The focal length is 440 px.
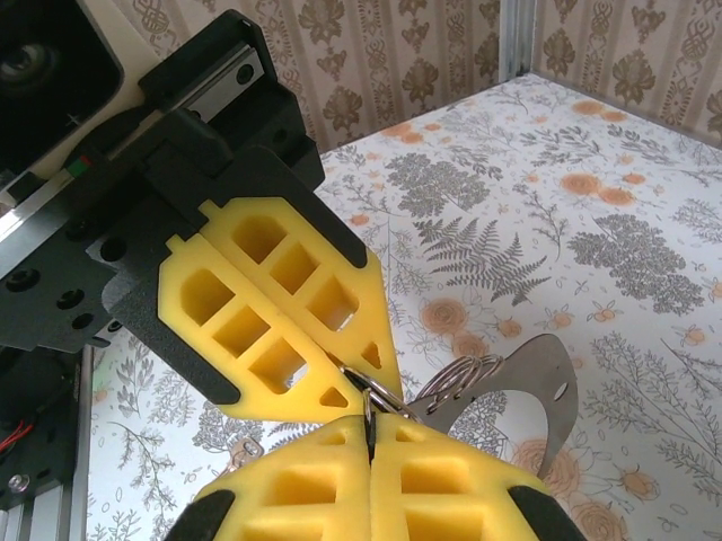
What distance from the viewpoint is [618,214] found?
0.445 m

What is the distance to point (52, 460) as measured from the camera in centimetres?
35.4

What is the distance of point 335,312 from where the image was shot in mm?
111

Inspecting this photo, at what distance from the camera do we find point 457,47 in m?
0.725

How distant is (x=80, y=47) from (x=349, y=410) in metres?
0.091

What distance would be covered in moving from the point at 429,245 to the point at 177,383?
0.915ft

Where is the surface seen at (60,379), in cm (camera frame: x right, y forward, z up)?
(-27.8, 39.8, -10.0)

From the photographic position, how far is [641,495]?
269 mm

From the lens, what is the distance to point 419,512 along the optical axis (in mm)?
58

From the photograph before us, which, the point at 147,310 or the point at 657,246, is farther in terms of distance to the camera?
the point at 657,246

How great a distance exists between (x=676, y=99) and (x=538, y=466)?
1.701 feet

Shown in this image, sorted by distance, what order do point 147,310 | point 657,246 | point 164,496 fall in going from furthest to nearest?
point 657,246
point 164,496
point 147,310

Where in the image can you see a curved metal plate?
[547,378]

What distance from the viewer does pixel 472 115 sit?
64.9 centimetres

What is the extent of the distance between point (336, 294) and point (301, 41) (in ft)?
2.015

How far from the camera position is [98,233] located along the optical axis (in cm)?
10.3

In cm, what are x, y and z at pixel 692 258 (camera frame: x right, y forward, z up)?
(29.2, 38.8, 1.0)

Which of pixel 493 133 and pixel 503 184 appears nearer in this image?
pixel 503 184
